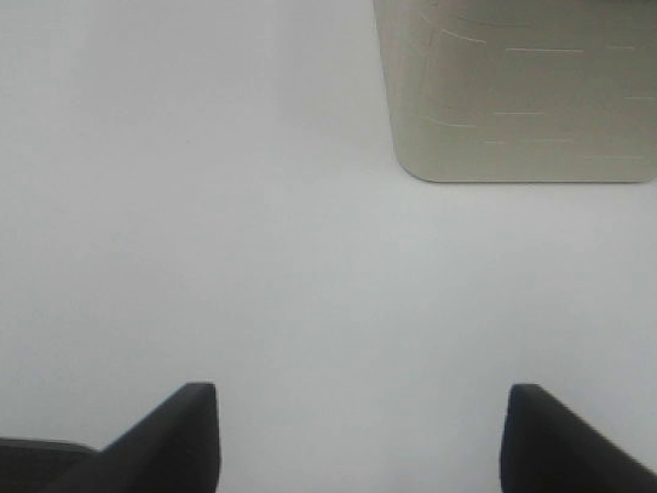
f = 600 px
- distance left right from fingers to the beige basket seen at (542, 96)?
- right by 10.1 centimetres
- Question for the scene: gripper goes 10 centimetres ahead in its facing direction — is the beige basket seen at (542, 96) still beyond it? Return a boolean.
- true
- In the robot's wrist image, does the tool tip move up or down to aim at the beige basket seen at (542, 96)?
- up
